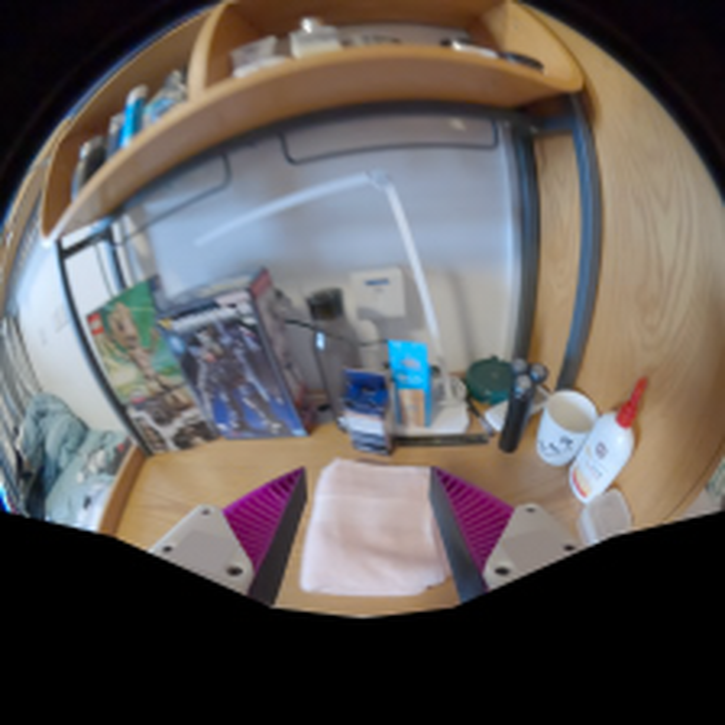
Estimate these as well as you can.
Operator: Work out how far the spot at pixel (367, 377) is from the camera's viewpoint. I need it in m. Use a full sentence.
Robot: Seen from the camera, the spot at pixel (367, 377) lies at a depth of 0.417 m.
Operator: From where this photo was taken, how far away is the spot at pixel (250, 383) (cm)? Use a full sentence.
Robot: The distance between the lens and the spot at pixel (250, 383) is 44.2 cm.
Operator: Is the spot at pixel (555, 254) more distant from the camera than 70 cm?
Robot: No
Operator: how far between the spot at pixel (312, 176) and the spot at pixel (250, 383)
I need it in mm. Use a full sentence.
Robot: The actual distance between the spot at pixel (312, 176) and the spot at pixel (250, 383) is close to 377 mm.
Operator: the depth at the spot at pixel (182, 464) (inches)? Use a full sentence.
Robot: The estimated depth of the spot at pixel (182, 464) from the camera is 19.2 in.
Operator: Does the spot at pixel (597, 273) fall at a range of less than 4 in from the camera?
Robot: No
